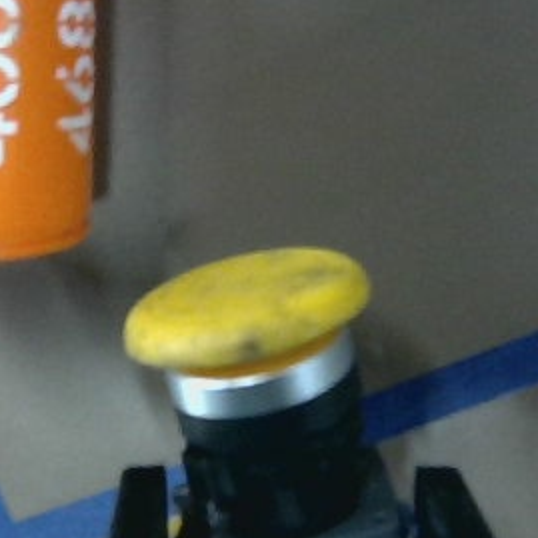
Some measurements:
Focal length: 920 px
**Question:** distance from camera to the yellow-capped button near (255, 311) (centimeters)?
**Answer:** 14.6 cm.

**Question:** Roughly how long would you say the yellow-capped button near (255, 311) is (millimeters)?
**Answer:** 42 mm.

